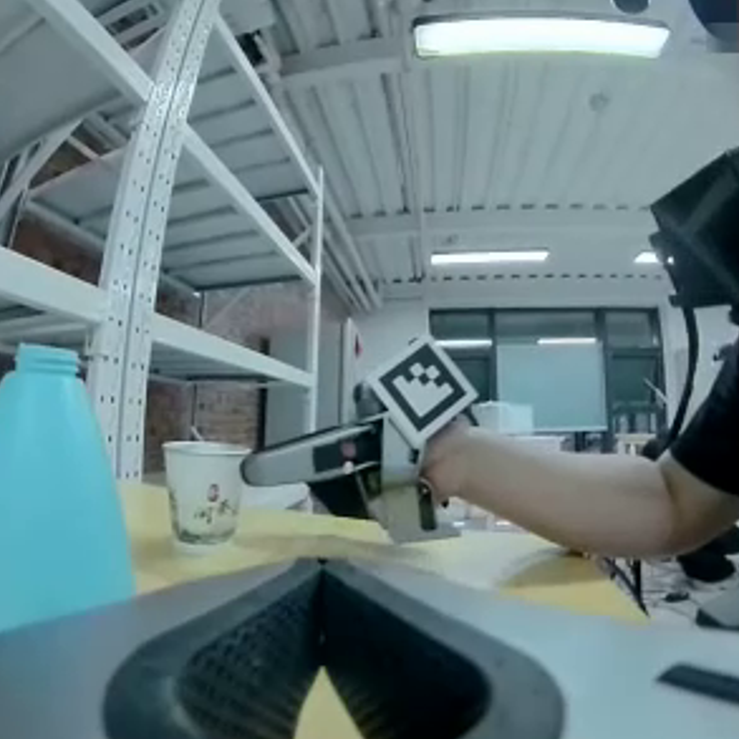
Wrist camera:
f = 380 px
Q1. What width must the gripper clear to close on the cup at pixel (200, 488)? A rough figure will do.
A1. 62 millimeters

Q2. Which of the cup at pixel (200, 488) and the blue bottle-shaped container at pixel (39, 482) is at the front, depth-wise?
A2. The blue bottle-shaped container

